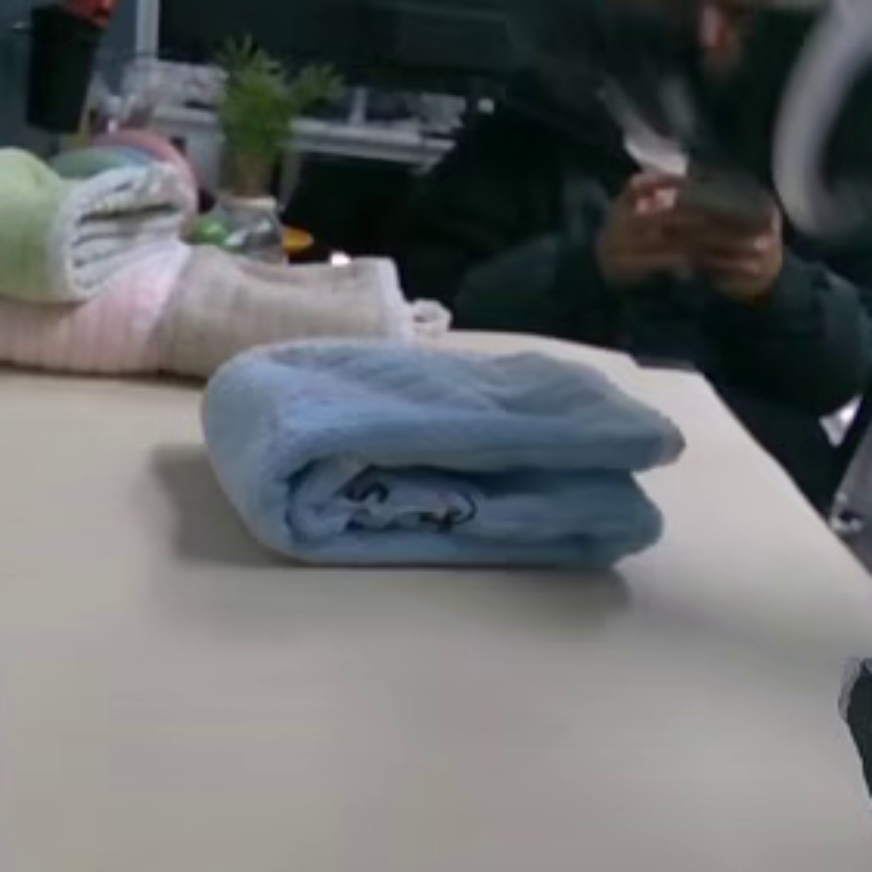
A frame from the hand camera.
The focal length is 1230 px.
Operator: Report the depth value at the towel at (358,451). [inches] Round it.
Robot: I'd estimate 16 in.
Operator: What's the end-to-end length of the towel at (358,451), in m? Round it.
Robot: around 0.16 m
